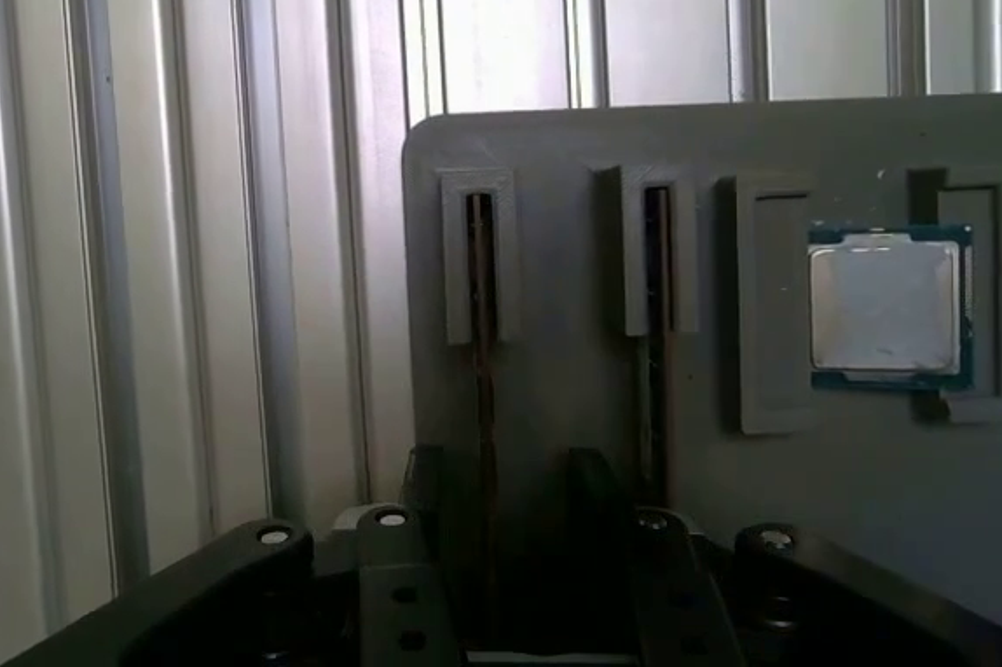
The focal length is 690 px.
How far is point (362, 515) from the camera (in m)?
0.118
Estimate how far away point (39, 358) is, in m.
0.167
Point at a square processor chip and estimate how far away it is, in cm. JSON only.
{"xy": [889, 290], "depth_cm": 15.3}
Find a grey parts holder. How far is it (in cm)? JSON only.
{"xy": [901, 484], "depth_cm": 16.4}
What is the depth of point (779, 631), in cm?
10.2
